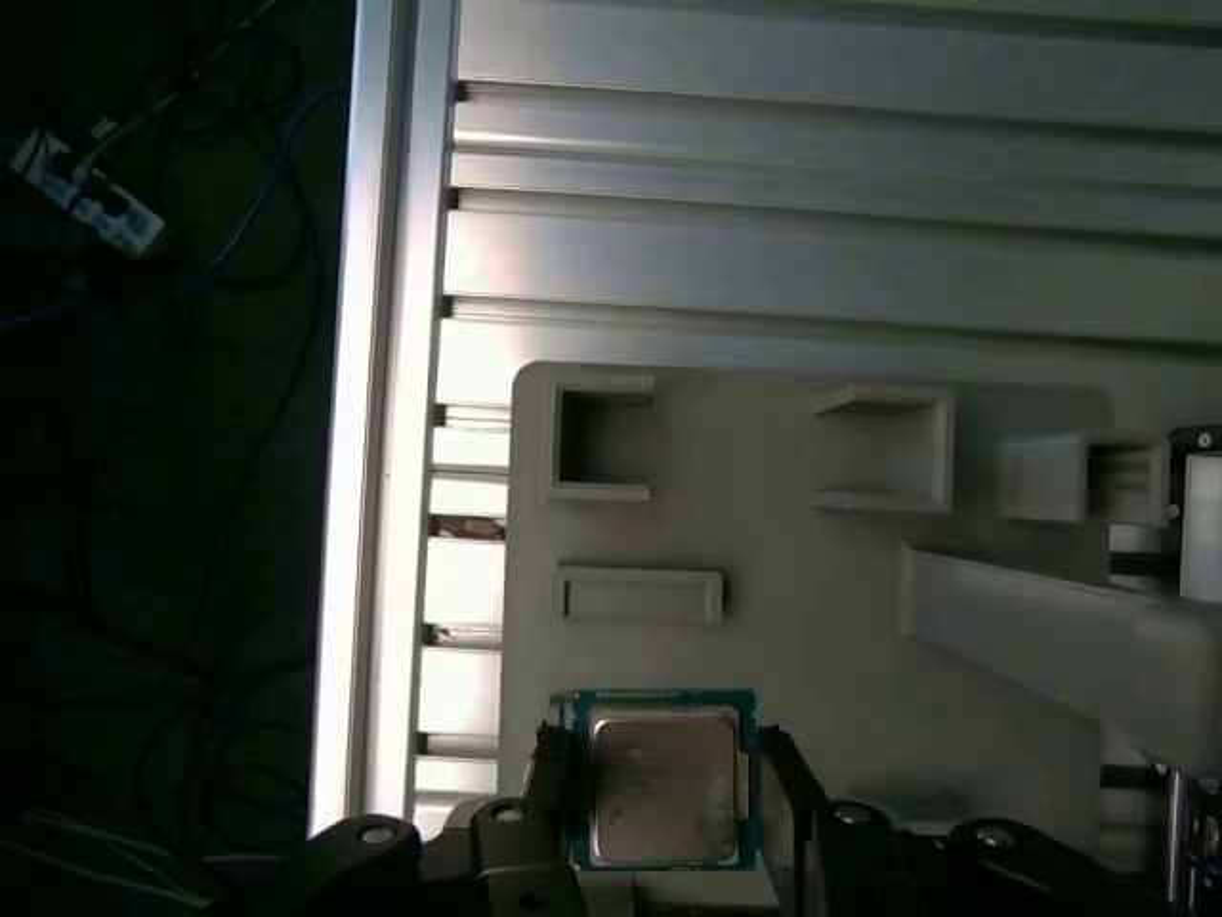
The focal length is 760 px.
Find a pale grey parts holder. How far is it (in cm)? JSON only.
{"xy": [1075, 478], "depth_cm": 23.1}
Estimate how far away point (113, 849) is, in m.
1.10
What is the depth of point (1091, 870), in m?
0.10
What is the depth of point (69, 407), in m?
1.08
